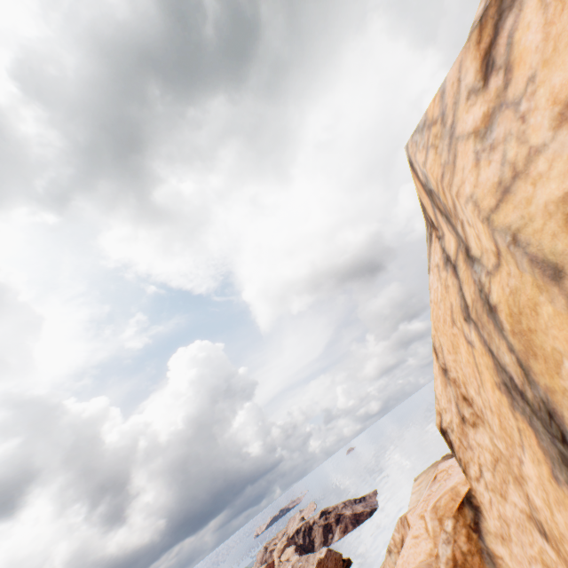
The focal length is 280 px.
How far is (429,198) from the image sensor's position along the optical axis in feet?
15.0

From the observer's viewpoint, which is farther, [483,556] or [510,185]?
[483,556]

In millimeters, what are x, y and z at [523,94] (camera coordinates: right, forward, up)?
(1676, 1990, 1328)

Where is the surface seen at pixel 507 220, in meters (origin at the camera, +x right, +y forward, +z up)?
(1.77, 2.25, 0.50)

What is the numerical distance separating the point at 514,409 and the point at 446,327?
2018 millimetres

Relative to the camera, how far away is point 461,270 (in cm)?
387

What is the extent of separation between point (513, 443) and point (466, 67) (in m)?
4.19

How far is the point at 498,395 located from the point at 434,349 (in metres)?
3.12

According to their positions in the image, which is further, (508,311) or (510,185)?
(508,311)

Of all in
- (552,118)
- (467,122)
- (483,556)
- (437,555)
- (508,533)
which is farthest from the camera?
(437,555)

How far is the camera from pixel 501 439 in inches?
152

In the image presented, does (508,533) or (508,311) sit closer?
(508,311)

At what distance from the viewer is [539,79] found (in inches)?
72.5

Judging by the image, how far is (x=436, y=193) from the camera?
3.96 metres

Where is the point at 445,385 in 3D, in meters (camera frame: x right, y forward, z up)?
(3.46, 6.11, -2.18)

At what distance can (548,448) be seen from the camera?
8.42ft

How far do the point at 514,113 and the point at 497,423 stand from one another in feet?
12.4

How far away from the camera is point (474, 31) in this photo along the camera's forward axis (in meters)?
2.54

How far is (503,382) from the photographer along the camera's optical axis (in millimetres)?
3150

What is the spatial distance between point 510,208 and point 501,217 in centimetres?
13

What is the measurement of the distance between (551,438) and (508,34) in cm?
327

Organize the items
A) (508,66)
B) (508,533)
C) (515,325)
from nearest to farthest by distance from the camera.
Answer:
(508,66), (515,325), (508,533)

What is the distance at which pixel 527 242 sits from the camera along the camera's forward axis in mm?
2039
